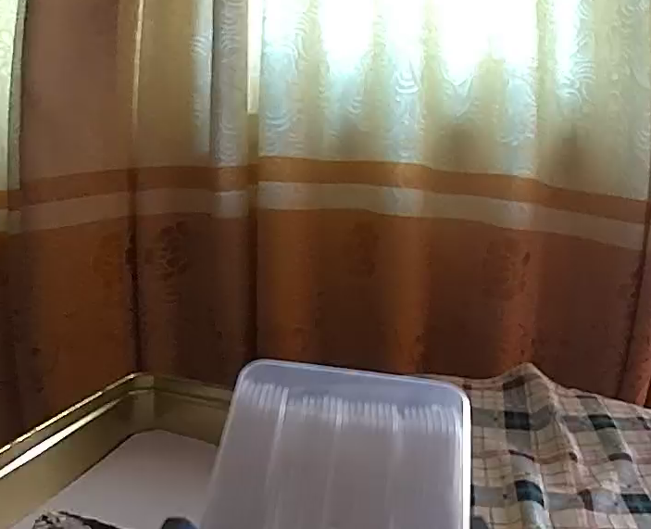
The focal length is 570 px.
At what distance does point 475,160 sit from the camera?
704 millimetres

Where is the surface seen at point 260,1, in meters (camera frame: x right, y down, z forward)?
(-0.082, -0.349, 0.685)

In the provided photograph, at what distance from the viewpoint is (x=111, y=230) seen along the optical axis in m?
0.715

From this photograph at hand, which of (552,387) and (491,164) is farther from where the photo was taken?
(491,164)

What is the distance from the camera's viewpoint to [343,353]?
745 millimetres

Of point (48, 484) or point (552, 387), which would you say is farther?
point (552, 387)

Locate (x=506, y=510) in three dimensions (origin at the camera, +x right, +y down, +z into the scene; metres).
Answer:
(0.109, 0.141, 0.300)

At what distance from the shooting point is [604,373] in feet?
2.244

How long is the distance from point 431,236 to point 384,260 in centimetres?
6.7

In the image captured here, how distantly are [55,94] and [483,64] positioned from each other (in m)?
0.538

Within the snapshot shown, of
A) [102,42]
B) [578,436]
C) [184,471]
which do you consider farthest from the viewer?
[102,42]

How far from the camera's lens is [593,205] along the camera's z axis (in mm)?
694

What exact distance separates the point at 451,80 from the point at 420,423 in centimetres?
67.9

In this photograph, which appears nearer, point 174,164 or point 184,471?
point 184,471

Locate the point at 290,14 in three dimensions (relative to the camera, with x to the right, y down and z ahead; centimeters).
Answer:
(-4.3, -31.9, 66.7)

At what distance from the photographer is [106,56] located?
0.668 metres

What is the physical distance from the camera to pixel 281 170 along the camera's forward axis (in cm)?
70.0

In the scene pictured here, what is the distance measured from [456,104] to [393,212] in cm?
18.1

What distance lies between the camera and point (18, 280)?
0.674 metres

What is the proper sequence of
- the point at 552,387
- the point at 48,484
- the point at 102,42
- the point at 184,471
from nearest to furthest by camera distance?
the point at 48,484 < the point at 184,471 < the point at 552,387 < the point at 102,42

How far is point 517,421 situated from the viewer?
1.347ft

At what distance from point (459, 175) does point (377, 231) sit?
13.0cm

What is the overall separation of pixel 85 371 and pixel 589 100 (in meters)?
0.777
